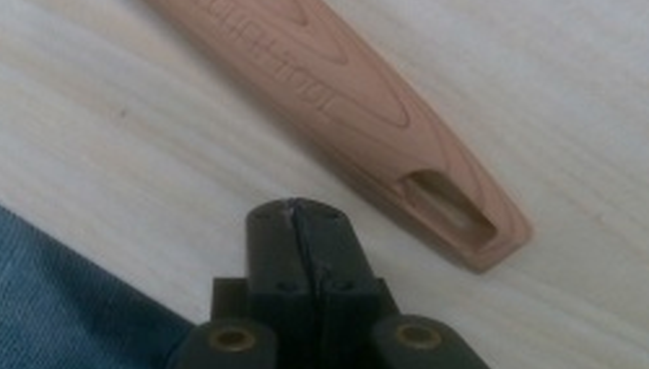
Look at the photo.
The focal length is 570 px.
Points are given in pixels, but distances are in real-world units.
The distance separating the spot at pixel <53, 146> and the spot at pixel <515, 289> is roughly 11.7 centimeters.
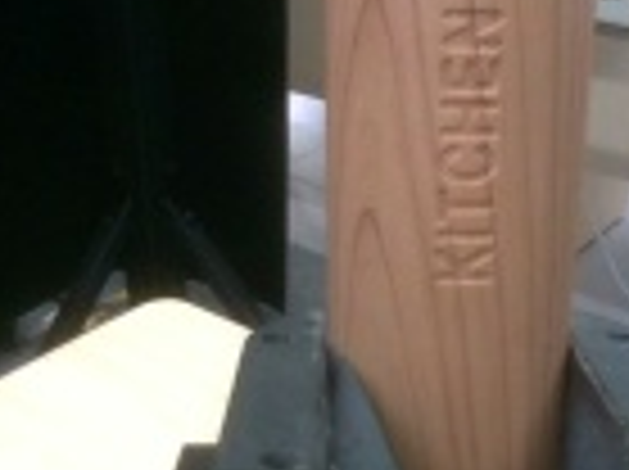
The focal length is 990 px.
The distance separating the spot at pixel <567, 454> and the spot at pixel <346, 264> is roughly 2.9 centimeters.
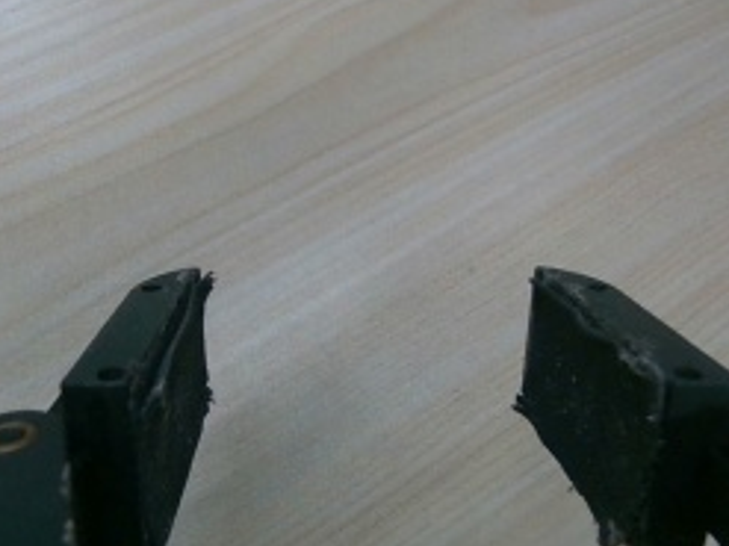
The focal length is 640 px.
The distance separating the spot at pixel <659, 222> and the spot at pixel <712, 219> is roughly 1.5 centimeters.
